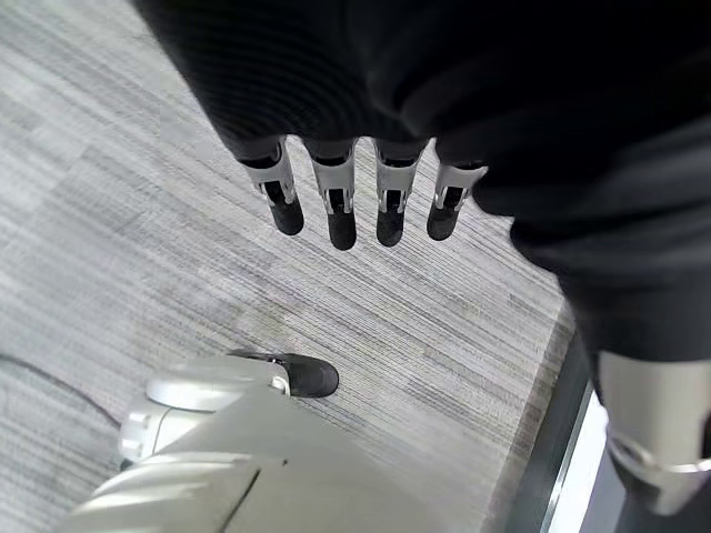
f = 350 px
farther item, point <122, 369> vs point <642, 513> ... point <122, 369>
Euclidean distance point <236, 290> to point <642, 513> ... 47.9 centimetres
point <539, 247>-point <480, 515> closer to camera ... point <539, 247>
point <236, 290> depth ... 50.8 centimetres
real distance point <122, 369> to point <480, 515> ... 55.4 centimetres
